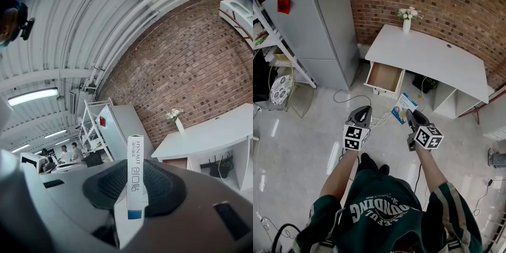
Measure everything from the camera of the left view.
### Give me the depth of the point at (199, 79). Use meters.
0.58

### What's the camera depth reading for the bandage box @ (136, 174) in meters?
0.10

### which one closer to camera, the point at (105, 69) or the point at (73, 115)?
point at (105, 69)

